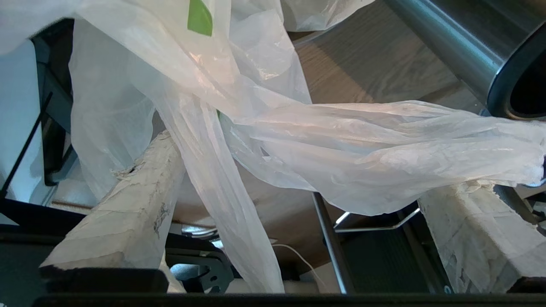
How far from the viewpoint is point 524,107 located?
34.7 centimetres

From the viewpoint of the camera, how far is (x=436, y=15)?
1.121ft

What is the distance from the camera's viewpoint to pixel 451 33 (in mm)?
326
